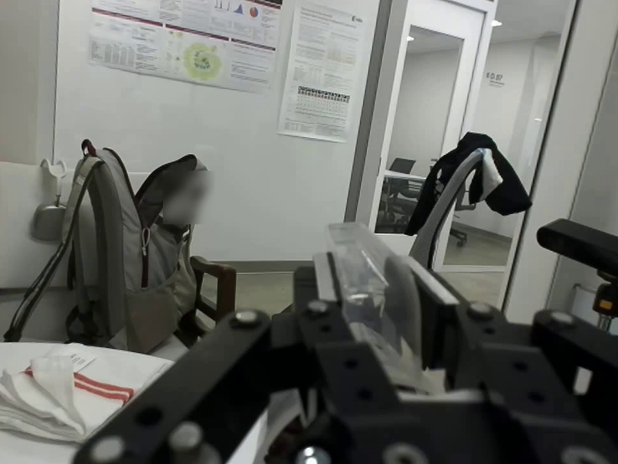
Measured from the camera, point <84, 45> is 2.00 m away.
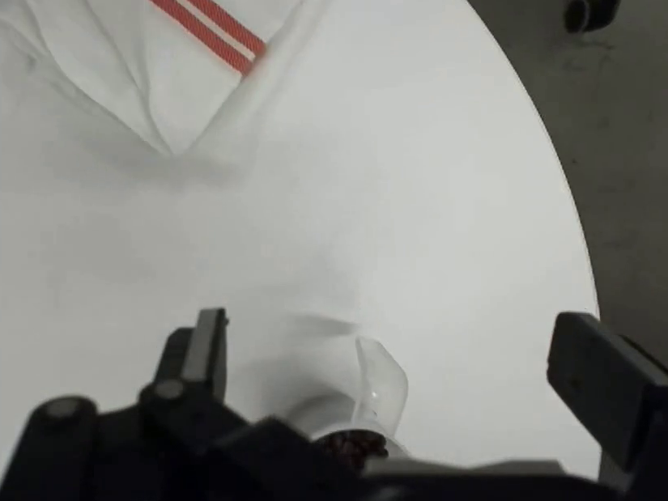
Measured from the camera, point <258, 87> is 0.40 m away.
